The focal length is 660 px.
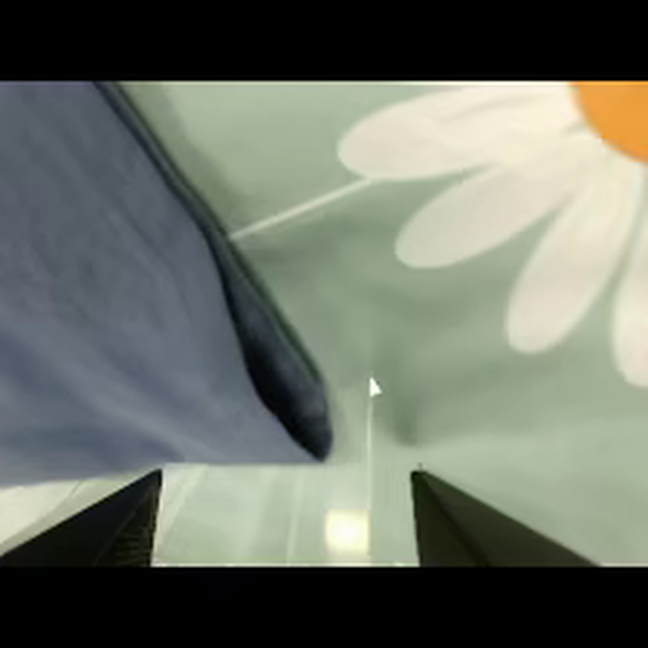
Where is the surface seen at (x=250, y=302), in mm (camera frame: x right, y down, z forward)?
(-9, -16, 181)

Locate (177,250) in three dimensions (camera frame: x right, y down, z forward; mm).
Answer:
(-27, -29, 173)

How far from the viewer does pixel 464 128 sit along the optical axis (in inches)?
5.33

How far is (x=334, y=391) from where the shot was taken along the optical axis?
20.1cm

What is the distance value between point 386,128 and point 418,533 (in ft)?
0.365

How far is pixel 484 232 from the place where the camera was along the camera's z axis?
14.9 centimetres

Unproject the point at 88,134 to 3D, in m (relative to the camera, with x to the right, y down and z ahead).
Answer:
(-0.047, -0.055, 0.161)

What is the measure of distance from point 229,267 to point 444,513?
0.084 metres

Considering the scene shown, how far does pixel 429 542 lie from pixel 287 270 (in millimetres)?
83

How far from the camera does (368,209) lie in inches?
6.12

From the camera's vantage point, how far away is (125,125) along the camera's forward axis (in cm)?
15.9

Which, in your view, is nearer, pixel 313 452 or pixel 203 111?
pixel 203 111

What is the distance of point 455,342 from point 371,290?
2.6 cm

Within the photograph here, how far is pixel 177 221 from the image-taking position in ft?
0.555

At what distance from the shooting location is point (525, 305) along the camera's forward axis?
0.158m

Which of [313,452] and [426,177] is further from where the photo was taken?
[313,452]

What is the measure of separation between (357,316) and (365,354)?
0.013 meters

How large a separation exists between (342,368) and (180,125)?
8.0cm

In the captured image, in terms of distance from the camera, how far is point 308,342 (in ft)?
0.627

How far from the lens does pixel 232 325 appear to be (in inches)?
7.21
